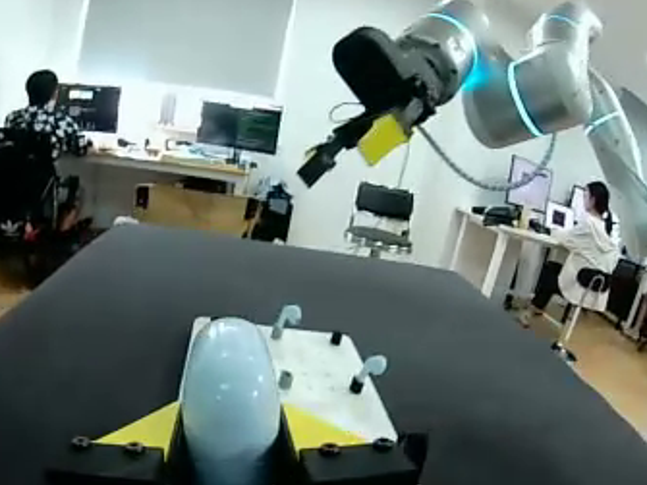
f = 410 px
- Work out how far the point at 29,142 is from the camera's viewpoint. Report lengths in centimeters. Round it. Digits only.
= 154
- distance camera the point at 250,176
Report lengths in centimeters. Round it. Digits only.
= 281
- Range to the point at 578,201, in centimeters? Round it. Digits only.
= 315
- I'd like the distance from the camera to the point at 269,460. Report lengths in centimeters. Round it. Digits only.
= 9
